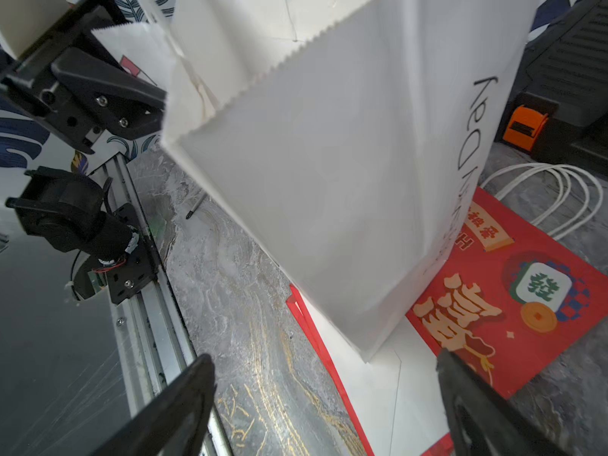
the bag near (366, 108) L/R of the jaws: right
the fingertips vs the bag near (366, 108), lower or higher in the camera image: lower
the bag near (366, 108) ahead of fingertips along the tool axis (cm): 2
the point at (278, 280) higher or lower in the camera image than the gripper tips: higher
